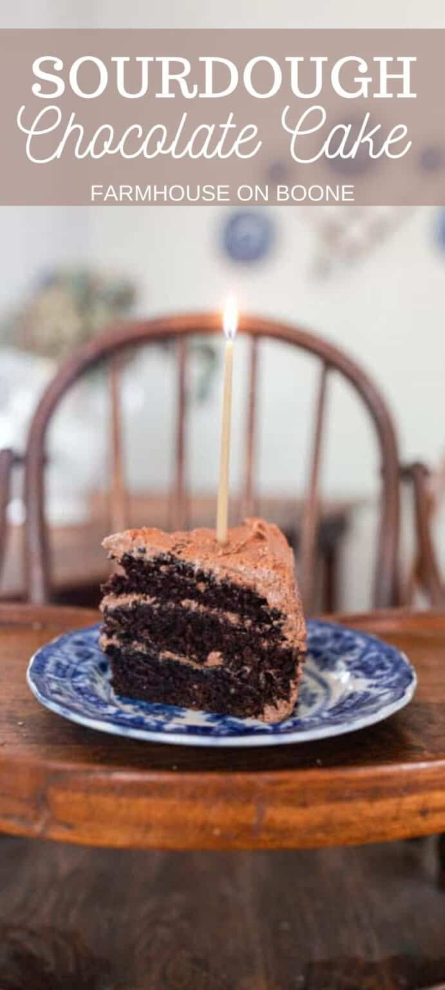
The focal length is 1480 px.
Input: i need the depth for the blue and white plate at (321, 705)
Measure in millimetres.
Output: 783 millimetres.
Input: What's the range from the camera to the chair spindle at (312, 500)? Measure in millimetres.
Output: 1231 millimetres.
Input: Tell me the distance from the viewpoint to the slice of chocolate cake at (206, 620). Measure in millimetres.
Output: 781 millimetres.
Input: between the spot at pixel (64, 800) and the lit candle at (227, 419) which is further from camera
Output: The lit candle at (227, 419).
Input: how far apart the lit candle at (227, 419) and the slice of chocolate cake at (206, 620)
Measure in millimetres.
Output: 107 millimetres.
